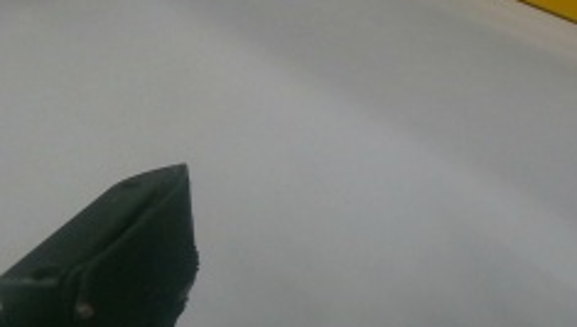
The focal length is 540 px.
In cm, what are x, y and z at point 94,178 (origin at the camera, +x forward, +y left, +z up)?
(20.5, 6.9, -0.5)

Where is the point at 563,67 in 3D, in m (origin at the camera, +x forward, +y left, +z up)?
(0.235, -0.129, 0.045)

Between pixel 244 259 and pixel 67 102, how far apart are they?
110 mm

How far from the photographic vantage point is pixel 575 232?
17.6 centimetres

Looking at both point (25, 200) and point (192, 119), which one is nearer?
point (25, 200)

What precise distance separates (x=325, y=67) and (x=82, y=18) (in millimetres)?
123

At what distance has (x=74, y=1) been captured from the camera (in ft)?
0.929

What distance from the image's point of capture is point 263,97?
230mm

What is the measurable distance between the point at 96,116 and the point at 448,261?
0.489 ft

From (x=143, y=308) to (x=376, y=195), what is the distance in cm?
12.6

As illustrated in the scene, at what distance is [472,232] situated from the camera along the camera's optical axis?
179 mm

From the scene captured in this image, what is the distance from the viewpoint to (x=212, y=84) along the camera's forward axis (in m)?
0.237

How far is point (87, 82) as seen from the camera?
0.790ft

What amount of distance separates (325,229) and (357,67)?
89 millimetres

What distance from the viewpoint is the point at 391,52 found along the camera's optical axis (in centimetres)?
24.7

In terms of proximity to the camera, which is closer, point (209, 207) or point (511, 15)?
point (209, 207)

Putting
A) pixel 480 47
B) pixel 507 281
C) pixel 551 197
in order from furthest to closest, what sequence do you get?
pixel 480 47 → pixel 551 197 → pixel 507 281

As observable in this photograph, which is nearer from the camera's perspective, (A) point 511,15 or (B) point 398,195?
(B) point 398,195

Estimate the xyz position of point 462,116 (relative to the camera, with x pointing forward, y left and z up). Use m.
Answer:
(0.217, -0.074, 0.020)

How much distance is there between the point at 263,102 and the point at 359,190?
0.199ft

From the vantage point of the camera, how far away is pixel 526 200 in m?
0.186

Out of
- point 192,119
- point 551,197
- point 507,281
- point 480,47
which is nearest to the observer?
point 507,281

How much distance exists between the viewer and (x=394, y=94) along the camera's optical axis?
0.746 ft
